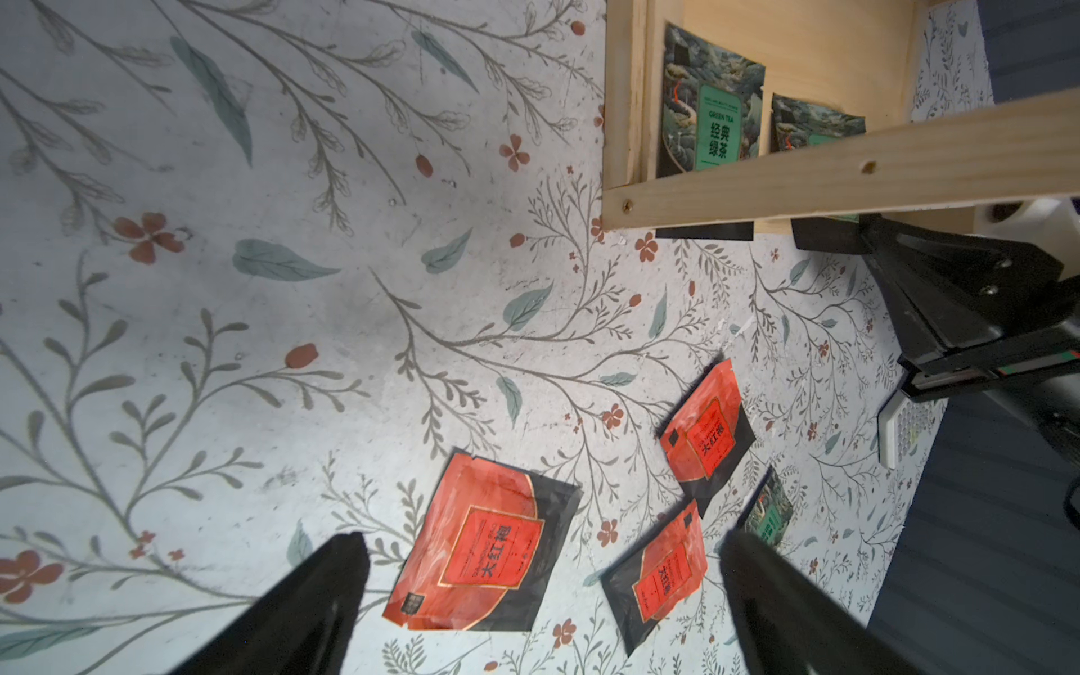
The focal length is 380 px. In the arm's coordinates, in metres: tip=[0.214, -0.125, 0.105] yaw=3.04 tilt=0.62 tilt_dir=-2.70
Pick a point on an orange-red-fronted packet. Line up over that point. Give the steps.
Orange-red-fronted packet: pixel (500, 512)
Where the gripper would land: (434, 424)
Offset right in the picture ~ 0.031 m
Offset up in the picture ~ -0.050 m
Picture right, in the arm's axes = (cos(yaw), sin(yaw)) = (cos(3.04), sin(3.04)) = (-0.995, 0.101)
Picture up, in the arm's axes = (-sin(yaw), cos(yaw)) = (-0.101, -0.995)
Move = offset right * picture right + offset up * picture up = 0.031 * (-0.995, 0.101) + (-0.050) * (-0.101, -0.995) = (-0.026, 0.053) m
Goal = tip + move = (0.214, -0.125) + (-0.026, 0.053) = (0.188, -0.072) m
Length of the move = sqrt((-0.026)**2 + 0.053**2) = 0.059 m
Lined up before moving (within 0.02 m)? 0.059 >= 0.02, so no
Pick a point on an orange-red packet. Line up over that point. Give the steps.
Orange-red packet: pixel (658, 575)
Where the gripper would land: (434, 424)
Offset right in the picture ~ 0.149 m
Offset up in the picture ~ -0.133 m
Picture right, in the arm's axes = (cos(yaw), sin(yaw)) = (cos(3.04), sin(3.04)) = (-0.995, 0.101)
Picture up, in the arm's axes = (-sin(yaw), cos(yaw)) = (-0.101, -0.995)
Move = offset right * picture right + offset up * picture up = 0.149 * (-0.995, 0.101) + (-0.133) * (-0.101, -0.995) = (-0.135, 0.147) m
Goal = tip + move = (0.214, -0.125) + (-0.135, 0.147) = (0.079, 0.022) m
Length of the move = sqrt((-0.135)**2 + 0.147**2) = 0.200 m
Lined up before moving (within 0.02 m)? 0.200 >= 0.02, so no
